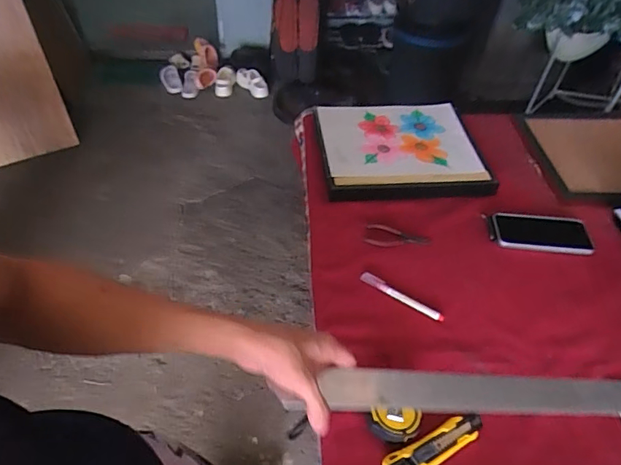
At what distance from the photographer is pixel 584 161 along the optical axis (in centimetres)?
97.5

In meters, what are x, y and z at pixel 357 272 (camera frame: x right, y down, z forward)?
(0.078, 0.067, 0.751)

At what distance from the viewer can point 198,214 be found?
1.915 metres

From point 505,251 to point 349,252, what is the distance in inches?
10.86

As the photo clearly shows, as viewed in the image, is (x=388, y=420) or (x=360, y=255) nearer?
(x=388, y=420)

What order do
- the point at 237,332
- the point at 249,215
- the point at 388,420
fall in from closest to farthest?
the point at 237,332 < the point at 388,420 < the point at 249,215

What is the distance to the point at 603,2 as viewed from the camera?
1.347 meters

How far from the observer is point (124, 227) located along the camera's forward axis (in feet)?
6.655

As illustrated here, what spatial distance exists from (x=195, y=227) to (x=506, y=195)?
4.289ft

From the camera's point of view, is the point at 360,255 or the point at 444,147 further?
the point at 444,147

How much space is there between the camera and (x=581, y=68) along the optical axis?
2.228 metres

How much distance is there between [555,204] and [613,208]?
0.094 meters

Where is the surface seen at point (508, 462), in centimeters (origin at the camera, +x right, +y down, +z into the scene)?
(24.1, 28.0, 56.2)

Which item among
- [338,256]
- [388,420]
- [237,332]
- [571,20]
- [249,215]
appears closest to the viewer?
[237,332]

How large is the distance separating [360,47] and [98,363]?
84.26 inches

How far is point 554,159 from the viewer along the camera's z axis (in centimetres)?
98.9

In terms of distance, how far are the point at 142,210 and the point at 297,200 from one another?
2.291 ft

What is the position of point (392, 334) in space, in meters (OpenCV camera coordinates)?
(0.124, 0.155, 0.687)

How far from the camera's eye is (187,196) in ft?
6.510

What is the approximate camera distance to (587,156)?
973 millimetres

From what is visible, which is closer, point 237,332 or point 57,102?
point 237,332

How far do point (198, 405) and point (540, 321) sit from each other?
104.5 centimetres

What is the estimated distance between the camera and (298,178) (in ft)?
6.577
